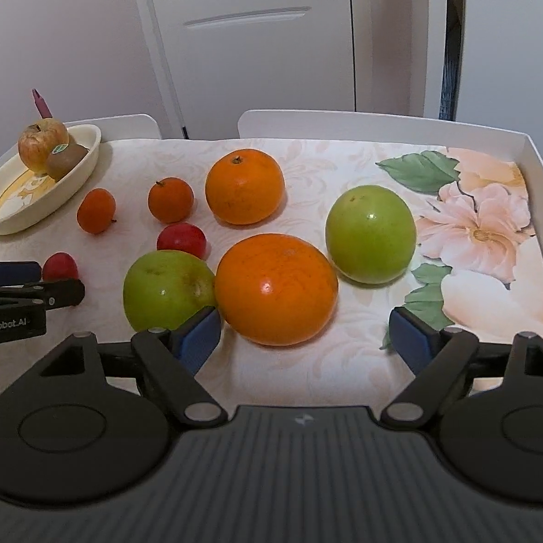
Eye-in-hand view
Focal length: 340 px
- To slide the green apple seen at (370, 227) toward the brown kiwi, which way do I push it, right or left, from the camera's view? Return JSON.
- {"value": "left"}
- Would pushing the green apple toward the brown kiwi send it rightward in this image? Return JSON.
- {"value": "no"}
